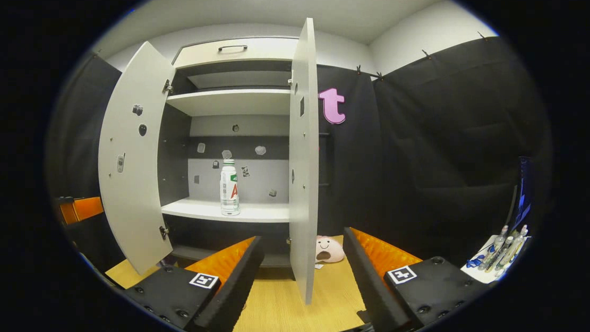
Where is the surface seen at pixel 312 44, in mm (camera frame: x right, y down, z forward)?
(35, -282, 263)

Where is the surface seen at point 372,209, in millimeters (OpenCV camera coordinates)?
(546, 348, 1077)

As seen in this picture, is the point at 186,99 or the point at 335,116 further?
the point at 335,116

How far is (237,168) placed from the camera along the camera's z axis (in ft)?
2.585

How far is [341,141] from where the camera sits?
106.9 cm

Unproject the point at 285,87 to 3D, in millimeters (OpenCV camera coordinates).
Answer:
(-48, -463, 801)

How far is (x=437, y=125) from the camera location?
71.9 cm

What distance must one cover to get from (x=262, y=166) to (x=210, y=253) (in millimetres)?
525

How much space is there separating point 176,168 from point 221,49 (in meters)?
0.603

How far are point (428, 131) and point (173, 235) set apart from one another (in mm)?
1480

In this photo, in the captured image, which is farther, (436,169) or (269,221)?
(436,169)

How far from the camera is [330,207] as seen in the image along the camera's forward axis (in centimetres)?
104.6

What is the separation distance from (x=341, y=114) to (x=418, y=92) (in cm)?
59.0

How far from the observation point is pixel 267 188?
2.679ft

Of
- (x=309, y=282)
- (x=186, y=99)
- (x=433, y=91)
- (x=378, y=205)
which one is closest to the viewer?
(x=309, y=282)

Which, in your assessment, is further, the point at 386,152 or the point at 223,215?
the point at 386,152

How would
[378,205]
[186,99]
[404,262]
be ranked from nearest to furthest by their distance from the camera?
[404,262]
[186,99]
[378,205]

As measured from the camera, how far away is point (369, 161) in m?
1.084

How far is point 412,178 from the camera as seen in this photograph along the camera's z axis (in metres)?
0.906

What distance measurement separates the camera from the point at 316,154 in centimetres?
26.8

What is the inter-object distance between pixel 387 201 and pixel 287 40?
124.6 cm

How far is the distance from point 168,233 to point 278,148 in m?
0.682

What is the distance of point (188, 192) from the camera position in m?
0.731
